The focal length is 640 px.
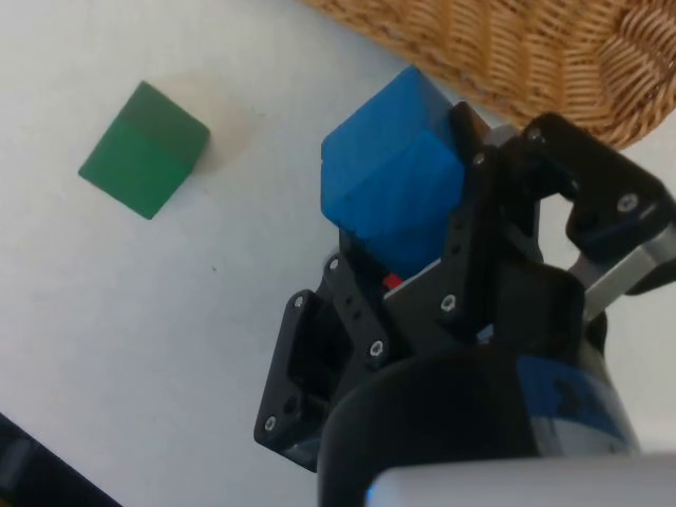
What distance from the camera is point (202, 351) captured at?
1.778 feet

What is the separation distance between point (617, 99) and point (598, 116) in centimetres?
1.2

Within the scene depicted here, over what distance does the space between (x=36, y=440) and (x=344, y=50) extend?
51.9 cm

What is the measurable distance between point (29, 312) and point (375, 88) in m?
0.34

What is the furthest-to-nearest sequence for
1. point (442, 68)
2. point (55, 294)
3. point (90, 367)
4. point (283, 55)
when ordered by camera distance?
1. point (90, 367)
2. point (55, 294)
3. point (283, 55)
4. point (442, 68)

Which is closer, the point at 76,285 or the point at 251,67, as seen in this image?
the point at 251,67

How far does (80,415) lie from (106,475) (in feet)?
0.33

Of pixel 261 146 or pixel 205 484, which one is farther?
pixel 205 484

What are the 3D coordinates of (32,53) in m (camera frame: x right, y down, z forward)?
(-0.182, -0.125, 0.383)

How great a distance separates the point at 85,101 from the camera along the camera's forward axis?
0.40m

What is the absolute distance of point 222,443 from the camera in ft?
2.05

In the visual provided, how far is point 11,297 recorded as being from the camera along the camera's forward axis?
1.692 feet

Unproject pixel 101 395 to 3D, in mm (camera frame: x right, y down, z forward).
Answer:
(-217, 119, 590)

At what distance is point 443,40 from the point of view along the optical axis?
0.31 m

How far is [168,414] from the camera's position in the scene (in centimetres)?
60.3

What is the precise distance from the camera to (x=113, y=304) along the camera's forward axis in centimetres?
51.4

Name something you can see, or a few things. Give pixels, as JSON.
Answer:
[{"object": "cube", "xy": [394, 185]}]

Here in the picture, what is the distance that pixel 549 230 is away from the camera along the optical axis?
1.448 feet
